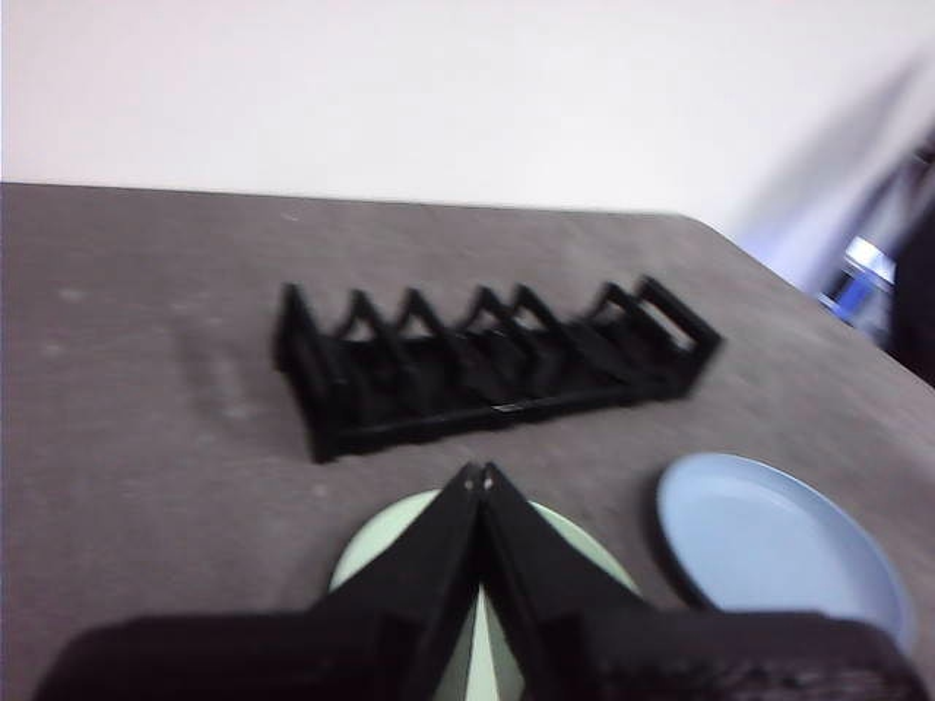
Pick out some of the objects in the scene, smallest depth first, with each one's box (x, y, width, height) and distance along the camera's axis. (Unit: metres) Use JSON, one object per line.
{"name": "black dish rack", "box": [273, 277, 449, 184], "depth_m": 0.524}
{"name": "light blue plate", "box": [657, 453, 258, 198], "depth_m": 0.545}

